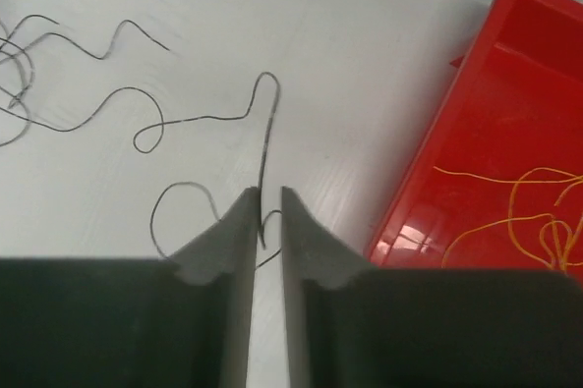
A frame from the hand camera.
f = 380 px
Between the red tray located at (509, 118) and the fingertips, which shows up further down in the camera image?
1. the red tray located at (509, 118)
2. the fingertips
2.
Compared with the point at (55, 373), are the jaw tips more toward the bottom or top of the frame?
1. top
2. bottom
1.
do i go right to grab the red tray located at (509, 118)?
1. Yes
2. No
1.
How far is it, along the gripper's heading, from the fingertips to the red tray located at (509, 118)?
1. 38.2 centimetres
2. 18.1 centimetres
2.
